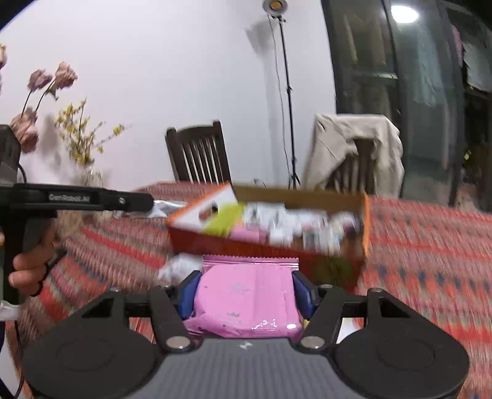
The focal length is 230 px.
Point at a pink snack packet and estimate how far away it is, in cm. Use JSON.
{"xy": [246, 298], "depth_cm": 10.6}
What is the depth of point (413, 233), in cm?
38.3
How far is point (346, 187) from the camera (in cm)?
121.3
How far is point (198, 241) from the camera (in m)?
0.362
